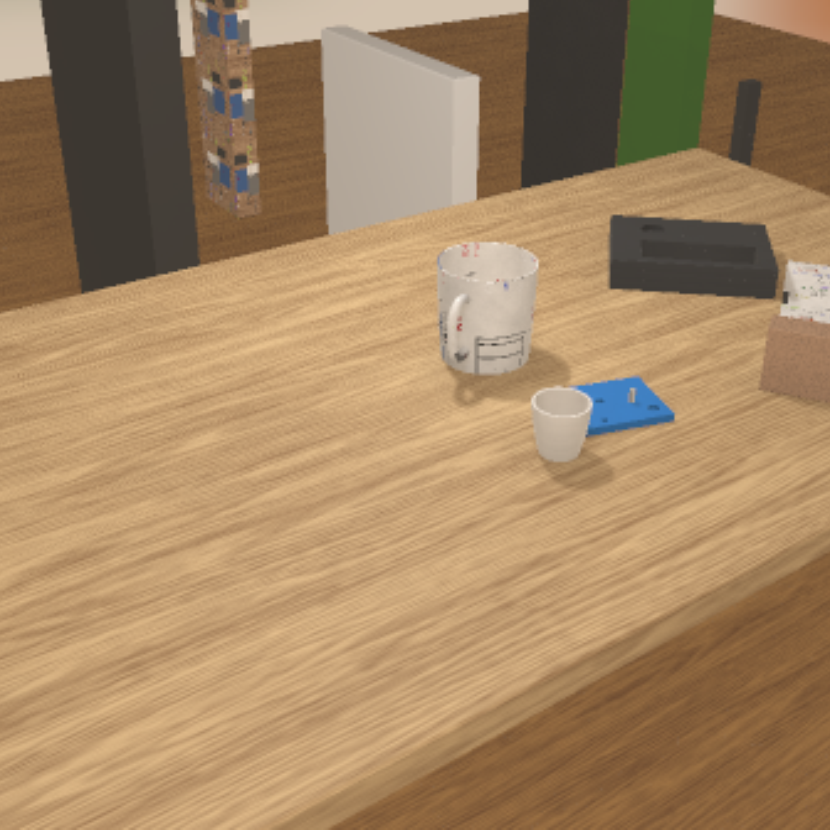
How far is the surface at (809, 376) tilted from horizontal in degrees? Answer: 90
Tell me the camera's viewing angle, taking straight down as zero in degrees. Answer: 59
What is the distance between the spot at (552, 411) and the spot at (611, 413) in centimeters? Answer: 6.9
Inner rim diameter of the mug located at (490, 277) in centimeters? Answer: 9.7
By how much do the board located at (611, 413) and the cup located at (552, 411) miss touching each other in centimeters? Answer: 1.2
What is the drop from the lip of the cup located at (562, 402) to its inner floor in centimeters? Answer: 4.7
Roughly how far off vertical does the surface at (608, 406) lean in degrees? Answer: 90
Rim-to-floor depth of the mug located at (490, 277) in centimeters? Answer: 9.8
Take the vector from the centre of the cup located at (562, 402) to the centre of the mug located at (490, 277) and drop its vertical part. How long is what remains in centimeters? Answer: 19.3
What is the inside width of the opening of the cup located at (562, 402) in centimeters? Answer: 4.8
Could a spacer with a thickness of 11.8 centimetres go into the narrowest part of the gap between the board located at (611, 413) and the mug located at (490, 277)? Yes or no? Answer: no
